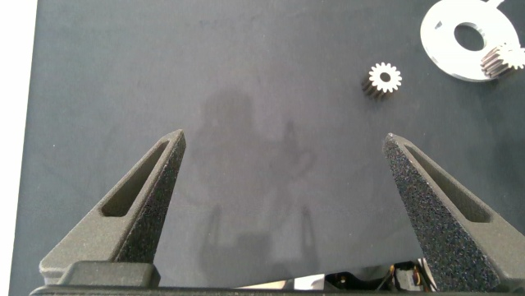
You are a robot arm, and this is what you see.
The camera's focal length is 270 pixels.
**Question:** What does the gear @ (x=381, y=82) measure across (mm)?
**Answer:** 42 millimeters.

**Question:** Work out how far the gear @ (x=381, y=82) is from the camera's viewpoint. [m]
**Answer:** 0.339 meters.

